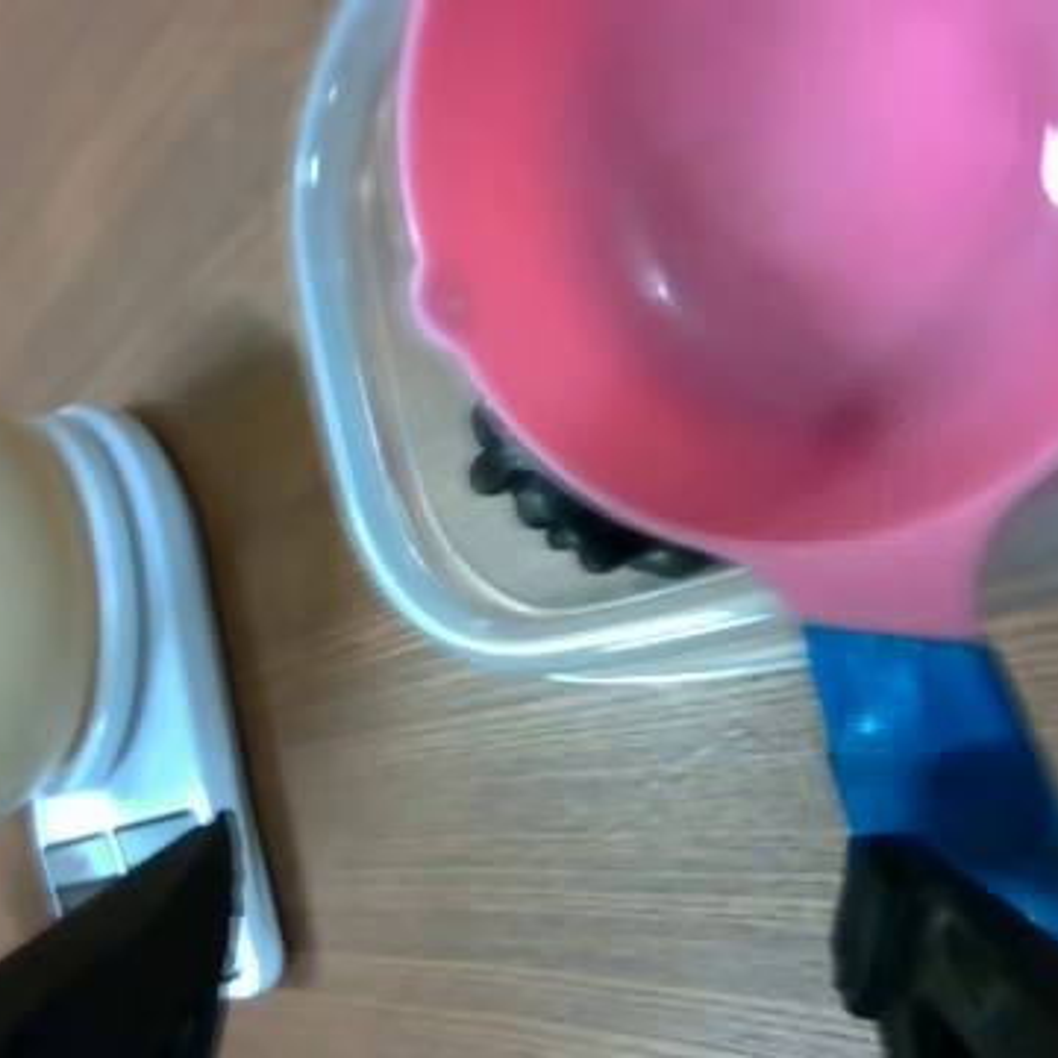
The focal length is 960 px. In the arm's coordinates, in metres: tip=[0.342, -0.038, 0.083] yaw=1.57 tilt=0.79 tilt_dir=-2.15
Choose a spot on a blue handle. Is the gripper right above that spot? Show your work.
Blue handle: at (933, 680)
Going straight down, the gripper lands at: (912, 715)
Gap right in the image ≈ 0.030 m
Gap up in the image ≈ 0.021 m
Image right, in the arm's axes = (cos(yaw), sin(yaw)) = (cos(1.57), sin(1.57)) = (0.001, 1.000)
Image up, in the arm's axes = (-sin(yaw), cos(yaw)) = (-1.000, 0.001)
Move = gap right × image right + gap up × image up = 0.030 × (0.001, 1.000) + 0.021 × (-1.000, 0.001) = (-0.021, 0.030) m
New position = tip + move = (0.342, -0.038) + (-0.021, 0.030) = (0.321, -0.008) m
Distance to move = √((-0.021)² + 0.030²) = 0.037 m
Lined up (within 0.02 m)? 0.037 ≥ 0.02, so no
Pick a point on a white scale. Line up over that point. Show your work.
White scale: at (148, 777)
Going straight down, the gripper lands at: (912, 715)
Gap right in the image ≈ -0.248 m
Gap up in the image ≈ -0.056 m
Image right, in the arm's axes = (cos(yaw), sin(yaw)) = (cos(1.57), sin(1.57)) = (0.001, 1.000)
Image up, in the arm's axes = (-sin(yaw), cos(yaw)) = (-1.000, 0.001)
Move = gap right × image right + gap up × image up = -0.248 × (0.001, 1.000) + (-0.056) × (-1.000, 0.001) = (0.056, -0.248) m
New position = tip + move = (0.342, -0.038) + (0.056, -0.248) = (0.398, -0.286) m
Distance to move = √(0.056² + (-0.248)²) = 0.254 m
Lined up before moving (within 0.02 m)? 0.254 ≥ 0.02, so no
